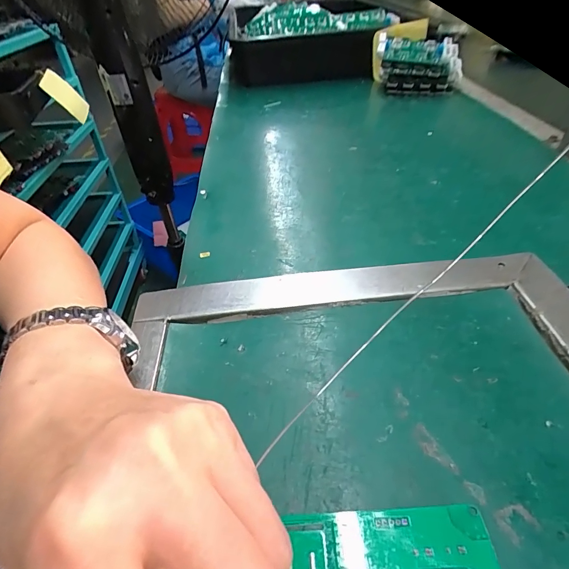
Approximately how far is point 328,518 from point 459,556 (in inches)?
1.89

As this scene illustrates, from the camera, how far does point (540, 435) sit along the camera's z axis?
0.614 feet

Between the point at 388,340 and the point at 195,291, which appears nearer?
the point at 388,340

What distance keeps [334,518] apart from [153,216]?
148.7cm

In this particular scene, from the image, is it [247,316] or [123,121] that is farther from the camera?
[123,121]

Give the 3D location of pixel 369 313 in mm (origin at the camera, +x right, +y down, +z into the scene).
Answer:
(57, 19, 251)

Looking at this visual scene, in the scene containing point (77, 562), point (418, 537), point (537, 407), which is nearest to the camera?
point (77, 562)

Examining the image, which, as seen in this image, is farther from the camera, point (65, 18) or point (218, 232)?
point (65, 18)

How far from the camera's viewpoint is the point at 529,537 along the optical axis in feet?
0.511

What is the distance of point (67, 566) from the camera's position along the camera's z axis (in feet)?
0.259

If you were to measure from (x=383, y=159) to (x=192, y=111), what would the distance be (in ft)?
5.774

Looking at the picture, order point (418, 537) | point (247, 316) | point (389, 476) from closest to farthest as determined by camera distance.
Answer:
point (418, 537) → point (389, 476) → point (247, 316)

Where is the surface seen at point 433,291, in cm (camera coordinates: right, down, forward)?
(10.3, 0.5, 25.7)

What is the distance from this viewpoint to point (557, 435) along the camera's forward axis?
187 millimetres

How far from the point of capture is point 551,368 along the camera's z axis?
0.704 feet

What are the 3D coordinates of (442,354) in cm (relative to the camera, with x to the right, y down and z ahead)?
(9.7, 4.3, 22.6)

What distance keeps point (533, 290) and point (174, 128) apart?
224.9 centimetres

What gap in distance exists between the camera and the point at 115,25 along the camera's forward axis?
0.573 meters

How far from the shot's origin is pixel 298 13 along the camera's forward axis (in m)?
0.663

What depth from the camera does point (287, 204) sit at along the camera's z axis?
0.364m

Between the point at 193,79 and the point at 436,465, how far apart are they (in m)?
1.950

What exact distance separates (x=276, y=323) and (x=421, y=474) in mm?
122

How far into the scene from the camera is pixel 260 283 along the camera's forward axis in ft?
0.894
